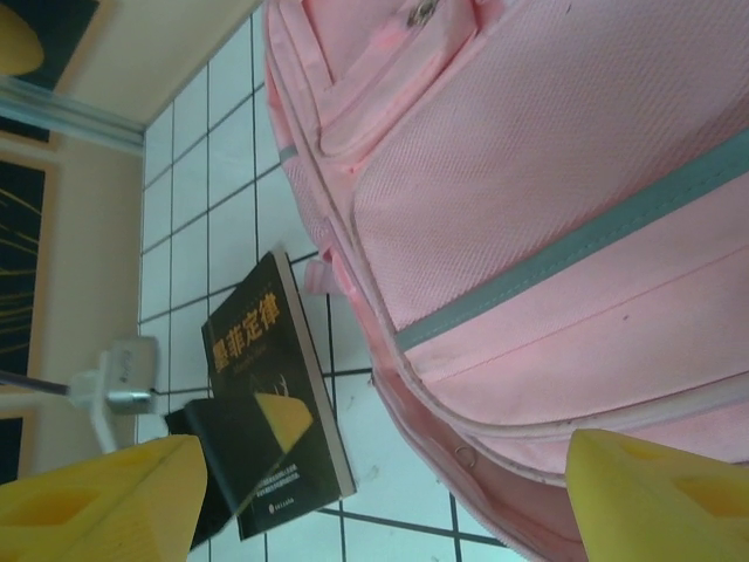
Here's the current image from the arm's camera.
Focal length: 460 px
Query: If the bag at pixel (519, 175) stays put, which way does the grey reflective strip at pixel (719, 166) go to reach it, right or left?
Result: left
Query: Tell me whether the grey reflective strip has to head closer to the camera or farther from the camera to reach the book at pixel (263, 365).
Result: farther
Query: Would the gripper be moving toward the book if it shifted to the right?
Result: no
